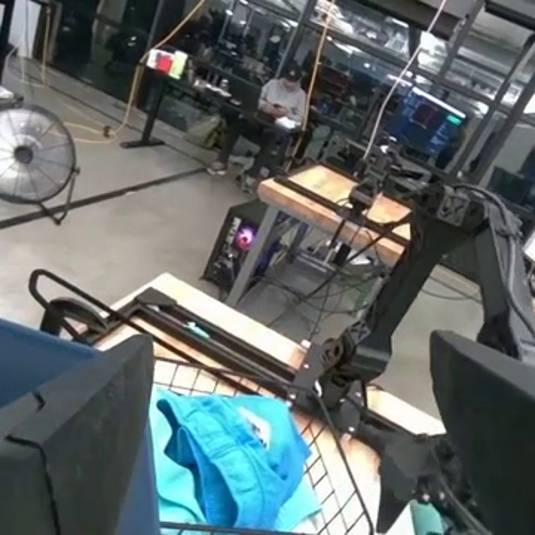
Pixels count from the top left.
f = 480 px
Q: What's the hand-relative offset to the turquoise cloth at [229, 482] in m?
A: left: 0.036, down: 0.300, forward: 0.277
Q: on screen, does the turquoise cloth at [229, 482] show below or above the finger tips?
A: below
